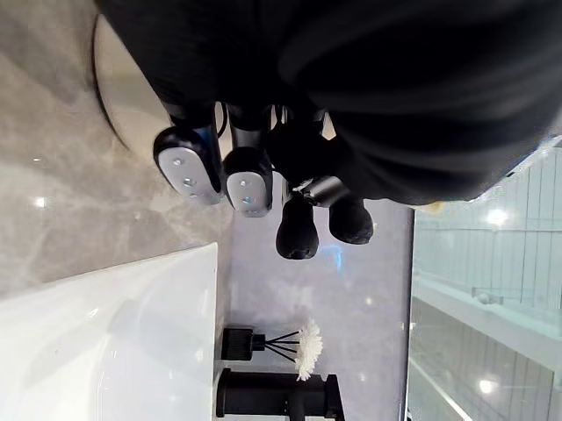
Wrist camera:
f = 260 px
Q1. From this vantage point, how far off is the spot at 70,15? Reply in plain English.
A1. Looking through the camera, the spot at 70,15 is about 0.102 metres away.

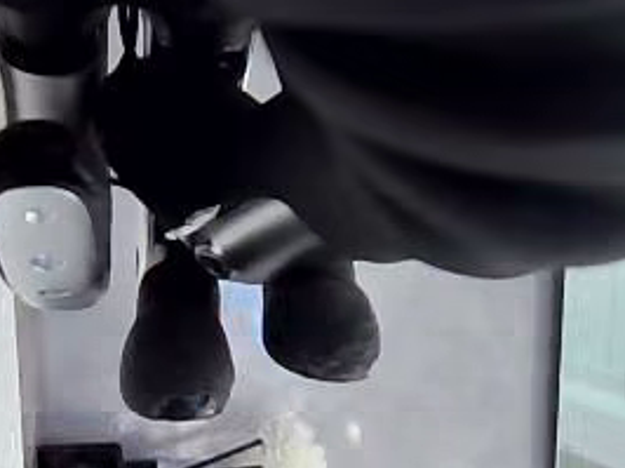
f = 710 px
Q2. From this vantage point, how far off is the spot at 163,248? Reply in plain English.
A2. Looking through the camera, the spot at 163,248 is about 0.118 metres away.

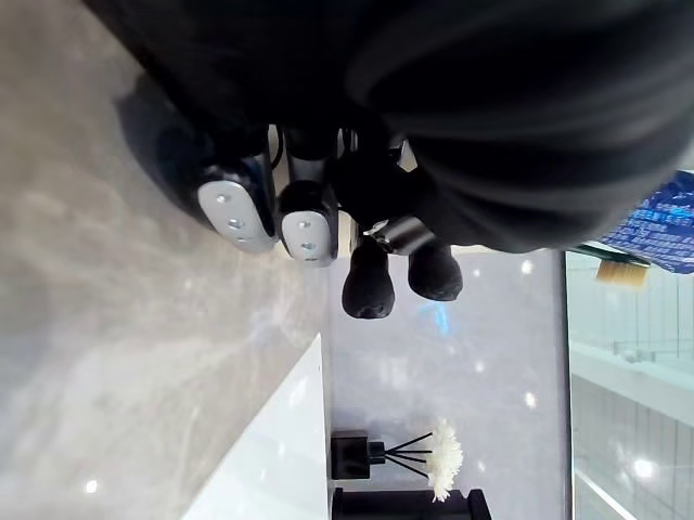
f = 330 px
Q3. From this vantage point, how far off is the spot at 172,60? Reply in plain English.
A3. Looking through the camera, the spot at 172,60 is about 0.060 metres away.

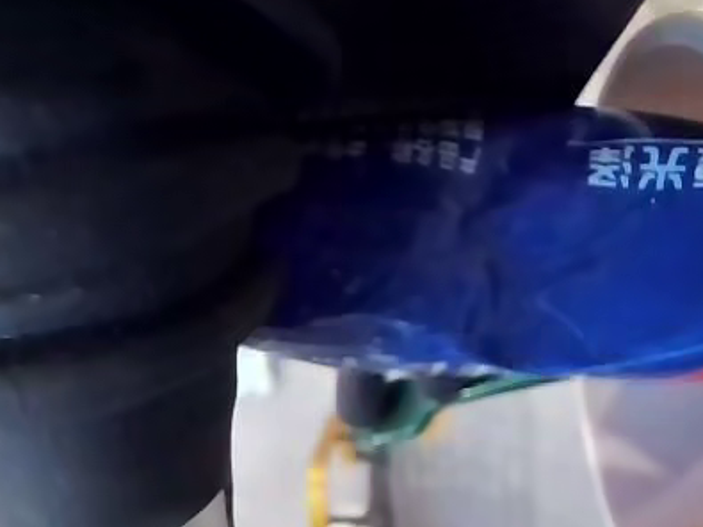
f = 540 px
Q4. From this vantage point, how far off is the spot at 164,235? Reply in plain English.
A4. Looking through the camera, the spot at 164,235 is about 0.054 metres away.

